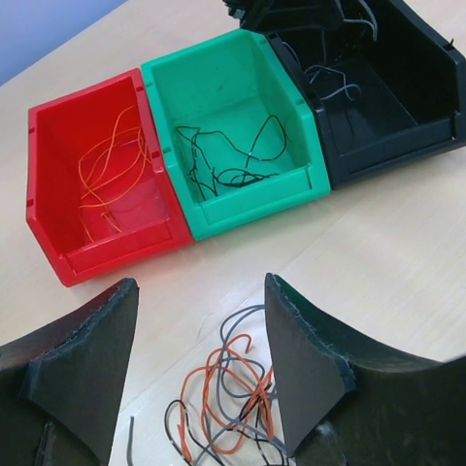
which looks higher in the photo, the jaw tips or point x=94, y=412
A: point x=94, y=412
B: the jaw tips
B: the jaw tips
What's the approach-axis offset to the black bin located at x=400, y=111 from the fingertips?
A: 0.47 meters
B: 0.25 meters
B: 0.25 meters
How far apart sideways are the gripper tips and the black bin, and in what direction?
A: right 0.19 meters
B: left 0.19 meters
A: right 0.19 meters
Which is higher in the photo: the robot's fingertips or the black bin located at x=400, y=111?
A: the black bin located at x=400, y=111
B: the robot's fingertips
A: the black bin located at x=400, y=111
